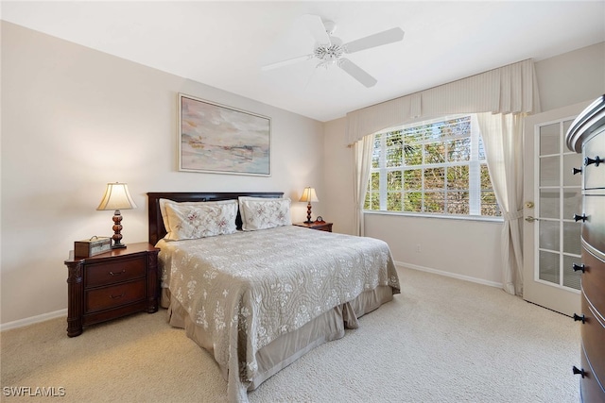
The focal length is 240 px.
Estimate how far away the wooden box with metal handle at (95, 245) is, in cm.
210.0
